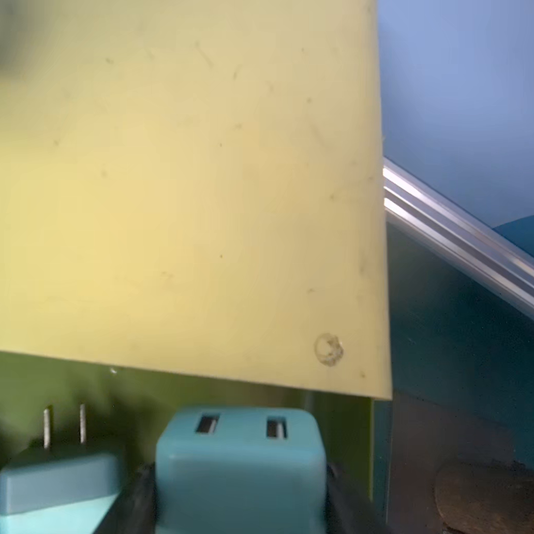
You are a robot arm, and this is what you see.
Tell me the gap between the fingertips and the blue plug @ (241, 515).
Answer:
approximately 1.5 centimeters
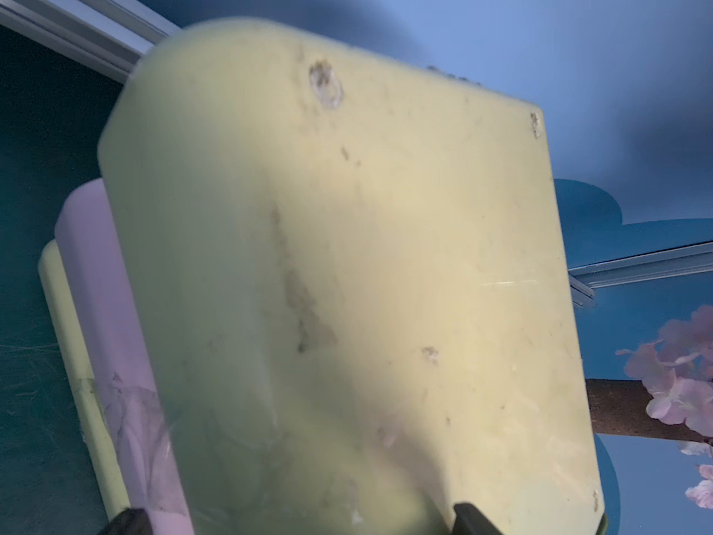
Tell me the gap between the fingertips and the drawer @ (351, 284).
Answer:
approximately 5.2 centimeters
